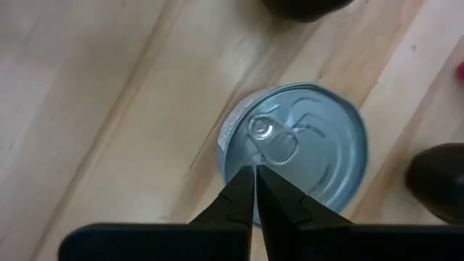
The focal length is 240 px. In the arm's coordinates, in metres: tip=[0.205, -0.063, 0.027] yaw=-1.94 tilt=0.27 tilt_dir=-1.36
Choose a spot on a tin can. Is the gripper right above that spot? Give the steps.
Tin can: at (293, 152)
Spot straight below the gripper: (245, 161)
Gap right in the picture ≈ 0.027 m
Gap up in the picture ≈ 0.004 m
Picture right, in the arm's axes = (cos(yaw), sin(yaw)) = (cos(-1.94), sin(-1.94)) = (-0.361, -0.933)
Picture up, in the arm's axes = (-sin(yaw), cos(yaw)) = (0.933, -0.361)
Move = gap right × picture right + gap up × picture up = 0.027 × (-0.361, -0.933) + 0.004 × (0.933, -0.361) = (-0.006, -0.027) m
Goal = tip + move = (0.205, -0.063) + (-0.006, -0.027) = (0.199, -0.090) m
Length of the move = √((-0.006)² + (-0.027)²) = 0.028 m
Lined up (within 0.02 m)? 0.028 ≥ 0.02, so no
